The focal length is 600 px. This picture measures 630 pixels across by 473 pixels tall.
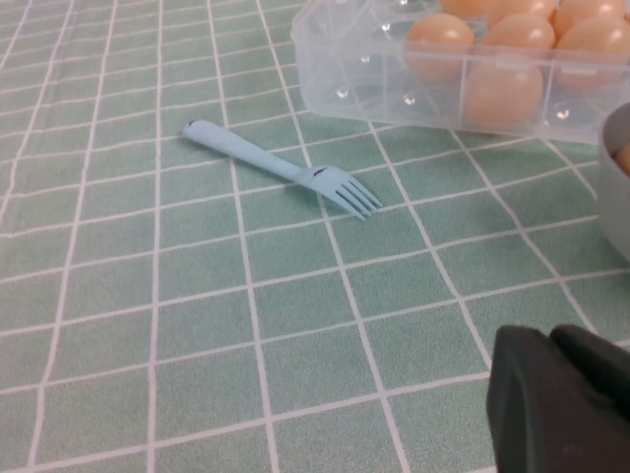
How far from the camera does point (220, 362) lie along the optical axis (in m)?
0.274

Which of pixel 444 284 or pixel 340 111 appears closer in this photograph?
pixel 444 284

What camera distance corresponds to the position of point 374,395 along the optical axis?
25.0 cm

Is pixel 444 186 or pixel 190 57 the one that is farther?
pixel 190 57

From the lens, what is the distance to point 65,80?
20.91 inches

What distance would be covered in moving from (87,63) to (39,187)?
0.196m

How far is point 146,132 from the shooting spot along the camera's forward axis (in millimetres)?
444

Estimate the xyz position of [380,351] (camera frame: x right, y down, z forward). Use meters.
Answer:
(0.028, 0.049, 0.267)

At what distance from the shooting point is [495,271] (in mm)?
295

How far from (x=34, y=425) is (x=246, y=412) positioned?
9.4cm

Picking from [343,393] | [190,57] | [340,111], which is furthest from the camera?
[190,57]

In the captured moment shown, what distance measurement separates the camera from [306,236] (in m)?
0.334

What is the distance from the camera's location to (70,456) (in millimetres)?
248

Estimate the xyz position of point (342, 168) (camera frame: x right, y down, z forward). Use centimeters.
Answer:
(1.6, -4.7, 37.9)

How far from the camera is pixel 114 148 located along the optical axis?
43.3 centimetres

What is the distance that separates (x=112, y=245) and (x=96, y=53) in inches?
11.55

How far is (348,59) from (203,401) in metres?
0.235

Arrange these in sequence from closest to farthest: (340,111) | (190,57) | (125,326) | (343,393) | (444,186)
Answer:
1. (343,393)
2. (125,326)
3. (444,186)
4. (340,111)
5. (190,57)

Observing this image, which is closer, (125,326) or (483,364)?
(483,364)

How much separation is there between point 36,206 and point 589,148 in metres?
0.346

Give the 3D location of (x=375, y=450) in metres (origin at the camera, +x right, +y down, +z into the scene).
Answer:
(0.022, 0.080, 0.231)

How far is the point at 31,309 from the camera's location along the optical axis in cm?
31.8

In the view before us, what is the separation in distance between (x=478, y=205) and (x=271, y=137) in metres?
0.156
